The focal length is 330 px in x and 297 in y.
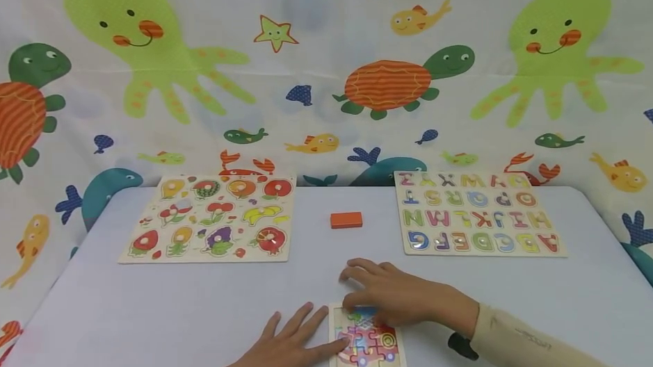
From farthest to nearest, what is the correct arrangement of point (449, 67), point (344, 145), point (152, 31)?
point (344, 145), point (449, 67), point (152, 31)

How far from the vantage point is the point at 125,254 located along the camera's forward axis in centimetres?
61.3

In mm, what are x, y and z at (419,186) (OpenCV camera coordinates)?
(202, 6, 697)

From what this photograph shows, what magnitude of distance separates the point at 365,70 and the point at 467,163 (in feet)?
1.125

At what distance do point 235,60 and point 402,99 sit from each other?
291 millimetres

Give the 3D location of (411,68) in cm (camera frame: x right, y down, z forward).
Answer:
(14.0, -21.0, 51.7)

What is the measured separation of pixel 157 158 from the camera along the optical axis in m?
0.691

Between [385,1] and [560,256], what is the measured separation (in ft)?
1.850

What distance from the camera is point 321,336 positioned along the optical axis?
508mm

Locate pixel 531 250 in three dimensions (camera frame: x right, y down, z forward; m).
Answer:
(0.373, 0.134, 0.587)

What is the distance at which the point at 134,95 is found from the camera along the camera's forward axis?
557 mm

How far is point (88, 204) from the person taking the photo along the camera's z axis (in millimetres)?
660

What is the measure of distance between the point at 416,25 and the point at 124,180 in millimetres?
665

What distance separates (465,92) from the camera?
1.820 ft

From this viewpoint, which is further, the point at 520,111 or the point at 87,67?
the point at 520,111

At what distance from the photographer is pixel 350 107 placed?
0.577m

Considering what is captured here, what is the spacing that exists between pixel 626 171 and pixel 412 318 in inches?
19.86

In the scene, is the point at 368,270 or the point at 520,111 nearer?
the point at 368,270

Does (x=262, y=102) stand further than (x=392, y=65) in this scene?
Yes

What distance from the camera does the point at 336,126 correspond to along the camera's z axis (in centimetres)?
61.3

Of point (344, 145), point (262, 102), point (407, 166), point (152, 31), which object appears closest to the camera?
point (152, 31)

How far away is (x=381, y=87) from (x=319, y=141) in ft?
0.562

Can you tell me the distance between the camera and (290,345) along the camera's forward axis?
0.448 metres
